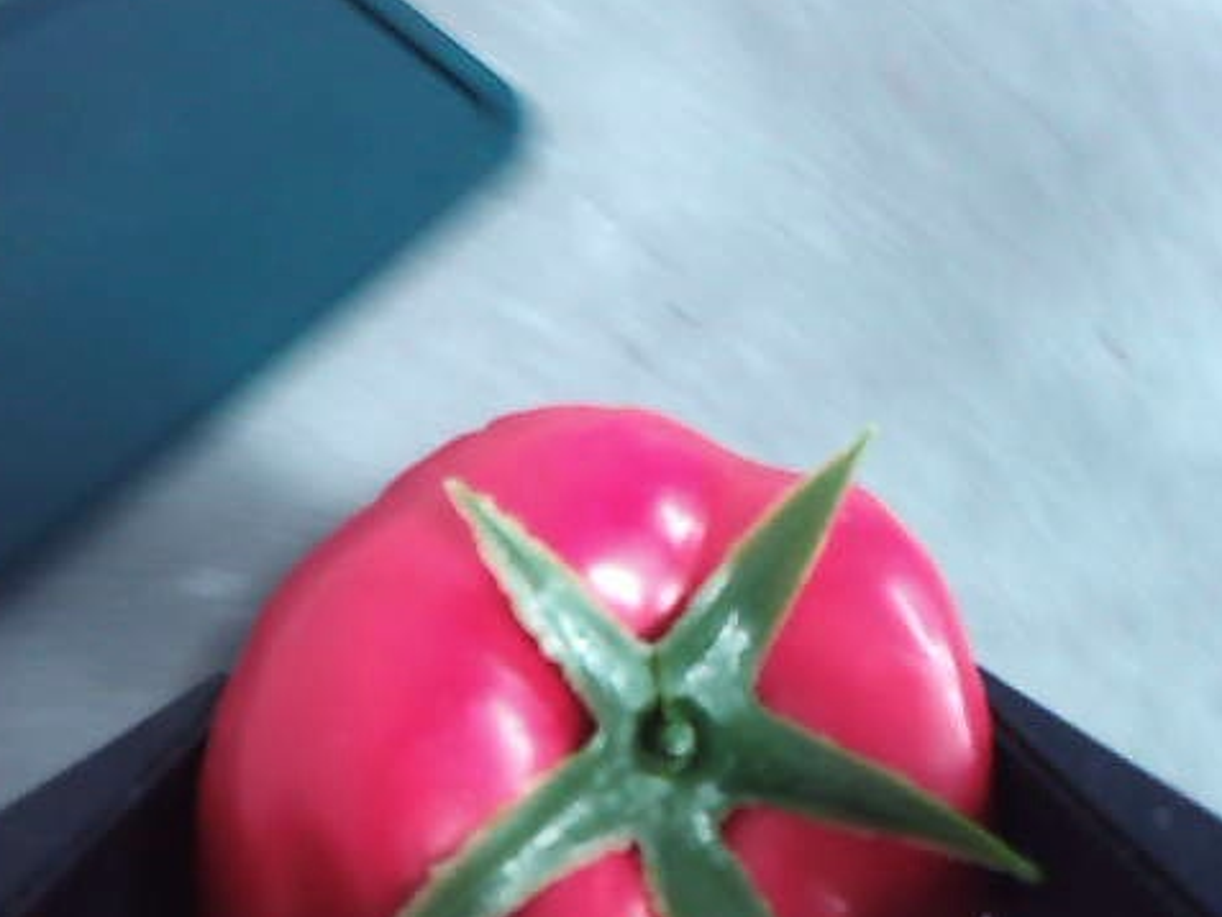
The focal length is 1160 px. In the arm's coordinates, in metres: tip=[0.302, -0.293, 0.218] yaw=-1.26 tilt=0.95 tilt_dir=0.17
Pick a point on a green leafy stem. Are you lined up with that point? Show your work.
Green leafy stem: pixel (662, 736)
Spot straight below the gripper: (607, 700)
Gap right in the image ≈ 0.000 m
Gap up in the image ≈ -0.009 m
Image right, in the arm's axes = (cos(yaw), sin(yaw)) = (cos(-1.26), sin(-1.26)) = (0.306, -0.952)
Image up, in the arm's axes = (-sin(yaw), cos(yaw)) = (0.952, 0.306)
Move = gap right * image right + gap up * image up = 0.000 * (0.306, -0.952) + (-0.009) * (0.952, 0.306) = (-0.009, -0.003) m
Goal = tip + move = (0.302, -0.293) + (-0.009, -0.003) = (0.293, -0.296) m
Distance to move = sqrt((-0.009)^2 + (-0.003)^2) = 0.009 m
Lined up (within 0.02 m)? 0.009 < 0.02, so yes
